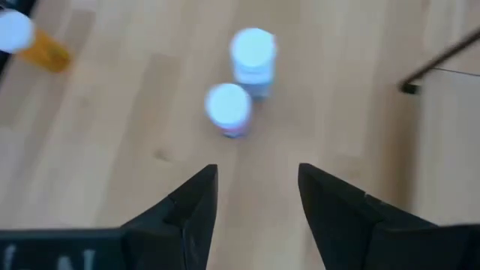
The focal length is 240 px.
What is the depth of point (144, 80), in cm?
30.5
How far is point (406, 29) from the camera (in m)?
0.301
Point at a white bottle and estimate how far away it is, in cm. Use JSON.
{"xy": [252, 45], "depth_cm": 21.7}
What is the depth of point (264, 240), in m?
0.255
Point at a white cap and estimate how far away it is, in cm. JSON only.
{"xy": [227, 98], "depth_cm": 21.5}
